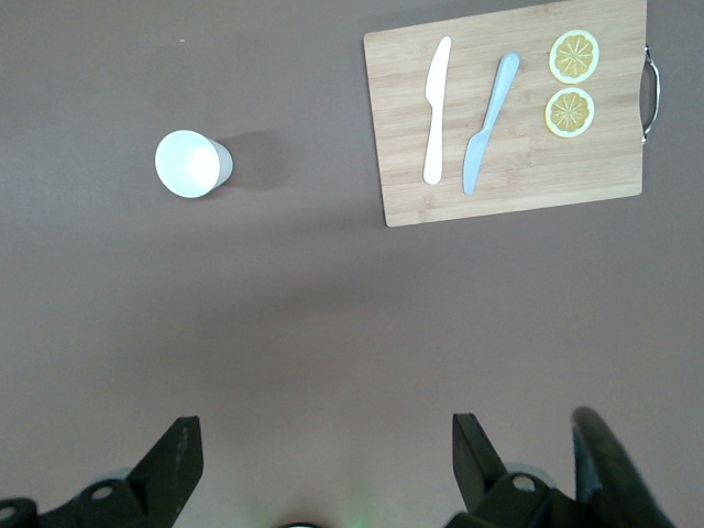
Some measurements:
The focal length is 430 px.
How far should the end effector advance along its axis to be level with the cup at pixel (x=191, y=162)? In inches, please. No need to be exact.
14
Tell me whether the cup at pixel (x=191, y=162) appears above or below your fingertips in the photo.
above
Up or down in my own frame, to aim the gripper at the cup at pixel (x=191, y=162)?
up
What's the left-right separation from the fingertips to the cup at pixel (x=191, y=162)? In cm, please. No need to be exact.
18 to the left
